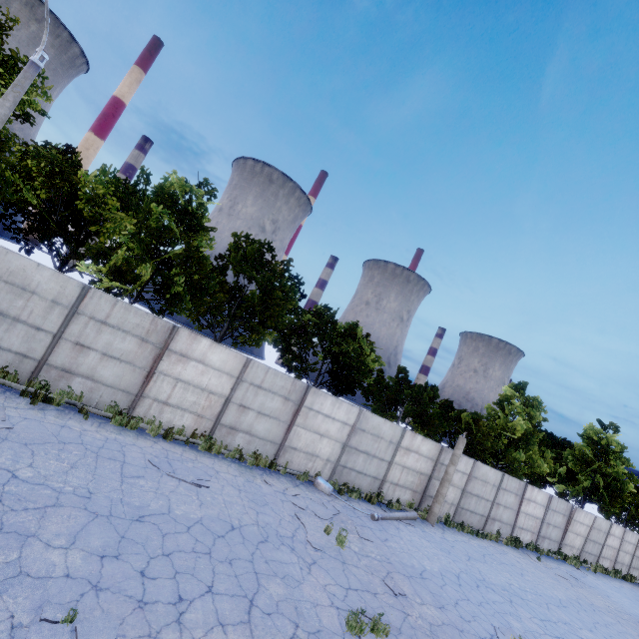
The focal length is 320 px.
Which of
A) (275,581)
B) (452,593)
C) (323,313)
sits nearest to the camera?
(275,581)

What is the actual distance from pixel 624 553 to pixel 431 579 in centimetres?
2963

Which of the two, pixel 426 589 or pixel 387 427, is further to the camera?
pixel 387 427

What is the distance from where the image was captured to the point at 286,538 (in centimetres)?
885

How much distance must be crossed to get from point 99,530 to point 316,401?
921cm

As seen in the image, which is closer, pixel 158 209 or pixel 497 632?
pixel 497 632

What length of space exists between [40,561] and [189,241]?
1232 cm

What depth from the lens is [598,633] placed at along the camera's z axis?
12.7m

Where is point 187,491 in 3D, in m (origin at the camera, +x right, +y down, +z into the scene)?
(-3.64, 4.74, 8.80)

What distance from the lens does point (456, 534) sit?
54.3 ft

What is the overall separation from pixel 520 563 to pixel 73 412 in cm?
2202

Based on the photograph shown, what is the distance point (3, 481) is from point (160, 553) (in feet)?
10.9

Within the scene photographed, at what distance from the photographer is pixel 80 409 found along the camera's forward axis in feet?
33.4

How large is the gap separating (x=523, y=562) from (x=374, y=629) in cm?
1578

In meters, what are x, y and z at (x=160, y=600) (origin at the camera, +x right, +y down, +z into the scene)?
(-2.66, 4.69, 5.34)

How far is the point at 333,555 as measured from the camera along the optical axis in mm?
9156

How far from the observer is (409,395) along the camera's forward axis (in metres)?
24.1

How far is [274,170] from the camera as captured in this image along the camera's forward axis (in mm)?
79000

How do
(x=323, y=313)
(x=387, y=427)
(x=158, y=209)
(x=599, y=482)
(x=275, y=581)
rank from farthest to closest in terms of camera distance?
(x=599, y=482) > (x=323, y=313) > (x=387, y=427) > (x=158, y=209) > (x=275, y=581)

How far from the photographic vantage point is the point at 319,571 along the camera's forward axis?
812cm

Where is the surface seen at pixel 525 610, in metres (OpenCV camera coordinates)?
(7.50, 10.59, 11.62)

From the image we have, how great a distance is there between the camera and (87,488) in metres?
7.08

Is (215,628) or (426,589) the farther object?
(426,589)
